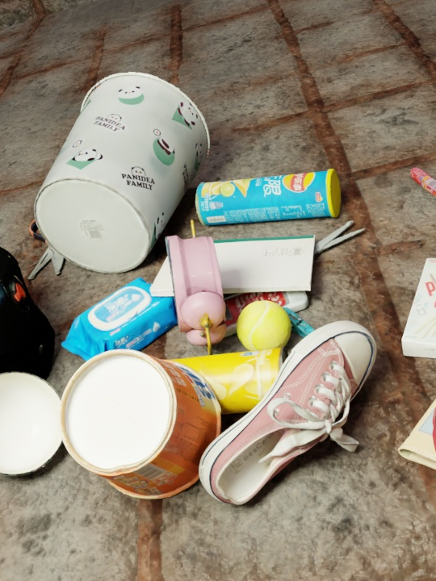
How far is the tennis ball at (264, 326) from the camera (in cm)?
89.1
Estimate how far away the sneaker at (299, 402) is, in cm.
73.7
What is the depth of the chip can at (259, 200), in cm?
112.5
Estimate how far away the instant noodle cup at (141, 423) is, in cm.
74.7
